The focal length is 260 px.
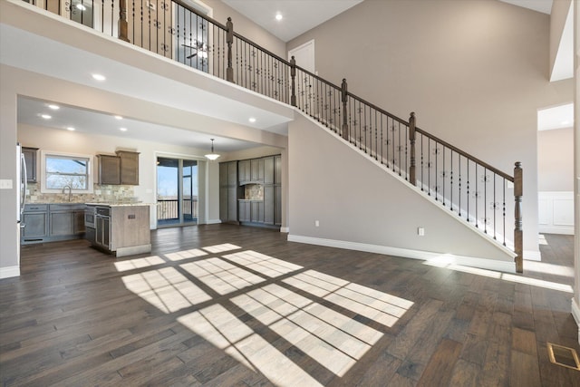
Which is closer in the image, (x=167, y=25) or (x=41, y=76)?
(x=41, y=76)

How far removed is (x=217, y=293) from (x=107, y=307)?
998mm

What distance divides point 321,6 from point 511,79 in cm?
455

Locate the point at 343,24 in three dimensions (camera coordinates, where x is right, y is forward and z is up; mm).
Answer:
(1347, 6578, 4284)

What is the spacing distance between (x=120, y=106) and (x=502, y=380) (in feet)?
18.1

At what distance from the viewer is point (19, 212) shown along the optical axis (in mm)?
3449

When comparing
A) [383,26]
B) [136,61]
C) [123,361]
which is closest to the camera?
[123,361]

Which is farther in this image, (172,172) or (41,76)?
(172,172)

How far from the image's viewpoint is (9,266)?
333 cm

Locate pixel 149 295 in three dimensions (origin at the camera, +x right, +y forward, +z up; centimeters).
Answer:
(-150, 275, -108)

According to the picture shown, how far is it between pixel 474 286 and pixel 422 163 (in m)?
2.81

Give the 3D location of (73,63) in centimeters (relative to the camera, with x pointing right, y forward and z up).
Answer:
(-274, 328, 164)

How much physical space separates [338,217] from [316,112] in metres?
3.30

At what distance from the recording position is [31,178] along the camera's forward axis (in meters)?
5.89

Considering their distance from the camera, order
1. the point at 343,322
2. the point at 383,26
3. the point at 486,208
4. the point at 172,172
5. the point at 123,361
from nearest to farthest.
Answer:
the point at 123,361 → the point at 343,322 → the point at 486,208 → the point at 383,26 → the point at 172,172

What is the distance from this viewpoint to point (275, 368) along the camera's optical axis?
62.1 inches

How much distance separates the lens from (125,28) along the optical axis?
3.53m

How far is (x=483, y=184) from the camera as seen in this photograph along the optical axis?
459 cm

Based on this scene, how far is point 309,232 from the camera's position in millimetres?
5691

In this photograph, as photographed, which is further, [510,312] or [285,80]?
[285,80]

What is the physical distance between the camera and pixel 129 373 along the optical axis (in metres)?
1.53

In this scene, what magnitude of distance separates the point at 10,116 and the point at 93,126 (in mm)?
2909

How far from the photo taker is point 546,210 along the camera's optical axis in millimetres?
6605
